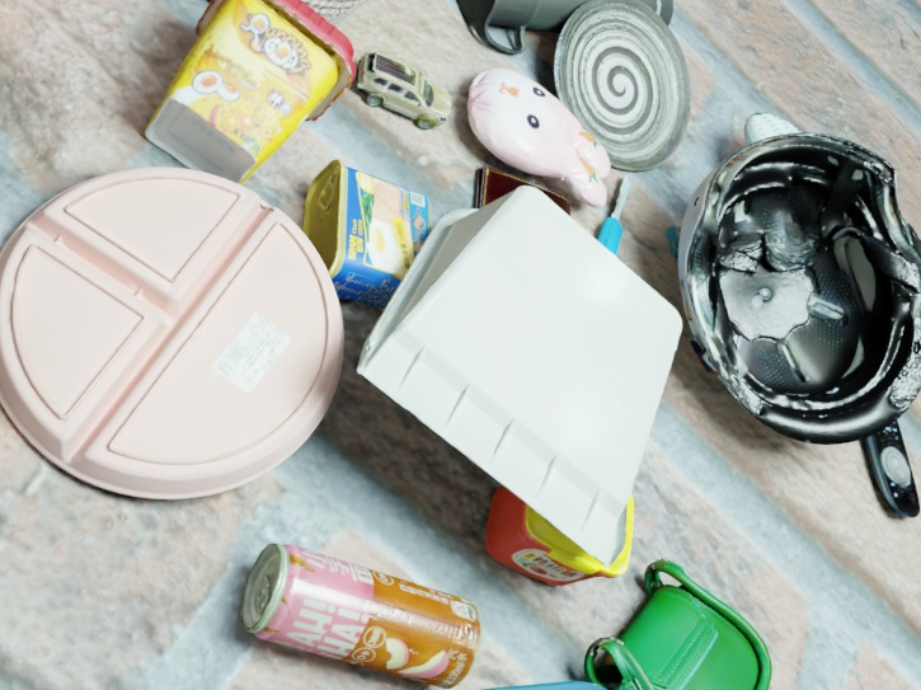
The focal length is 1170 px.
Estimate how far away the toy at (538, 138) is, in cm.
106.1
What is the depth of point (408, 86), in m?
0.985
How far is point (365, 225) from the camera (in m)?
0.856
